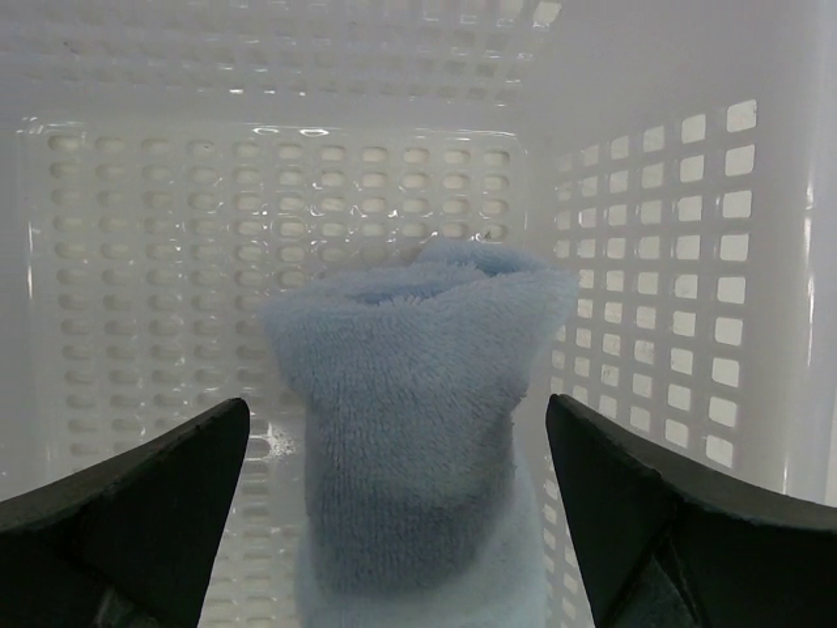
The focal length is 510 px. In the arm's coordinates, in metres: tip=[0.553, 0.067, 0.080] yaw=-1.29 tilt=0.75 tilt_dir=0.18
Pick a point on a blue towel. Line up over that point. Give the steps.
Blue towel: at (408, 360)
Spot straight below the gripper: (398, 402)
Offset right in the image ≈ 0.001 m
Offset up in the image ≈ 0.018 m
Image right, in the arm's axes = (cos(yaw), sin(yaw)) = (cos(-1.29), sin(-1.29)) = (0.277, -0.961)
Image up, in the arm's axes = (-sin(yaw), cos(yaw)) = (0.961, 0.277)
Move = offset right × image right + offset up × image up = 0.001 × (0.277, -0.961) + 0.018 × (0.961, 0.277) = (0.018, 0.004) m
New position = tip + move = (0.553, 0.067) + (0.018, 0.004) = (0.571, 0.071) m
Distance to move = √(0.018² + 0.004²) = 0.018 m
Lined up before moving (within 0.02 m)? 0.018 < 0.02, so yes
